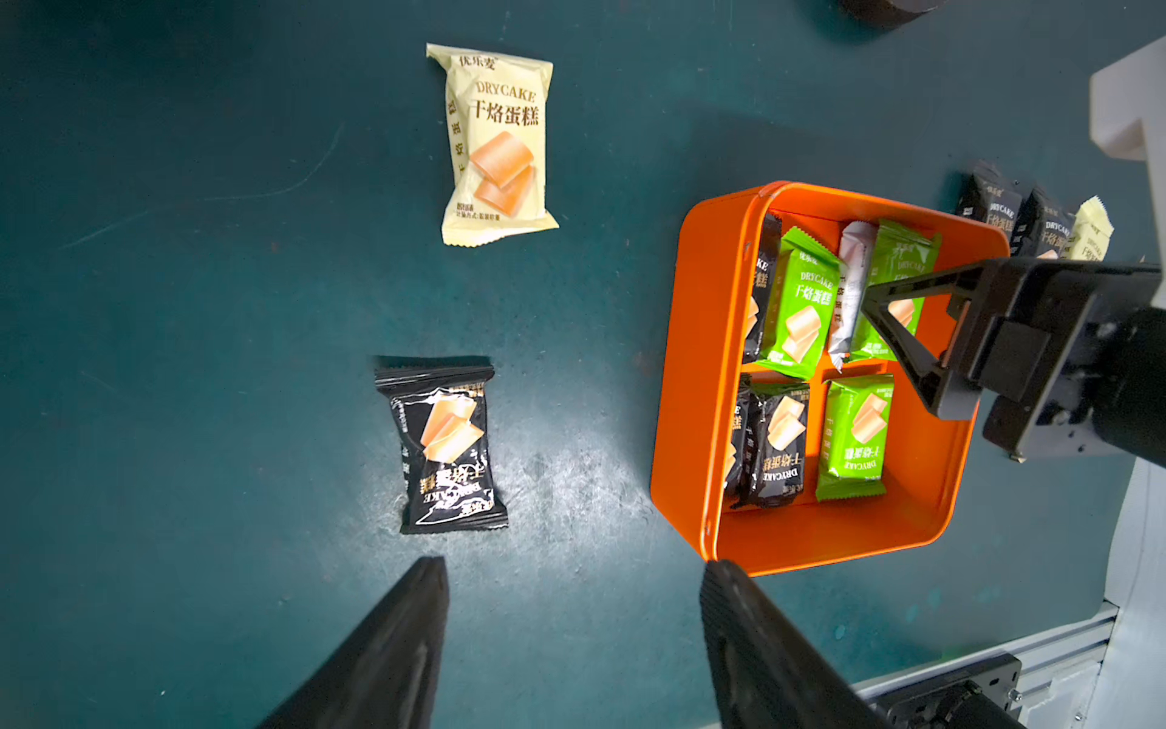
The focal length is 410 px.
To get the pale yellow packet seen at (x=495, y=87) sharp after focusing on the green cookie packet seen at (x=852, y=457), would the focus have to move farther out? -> no
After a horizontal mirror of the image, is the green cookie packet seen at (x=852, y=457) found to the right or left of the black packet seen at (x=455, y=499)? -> left
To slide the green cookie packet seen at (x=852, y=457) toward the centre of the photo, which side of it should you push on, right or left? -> right
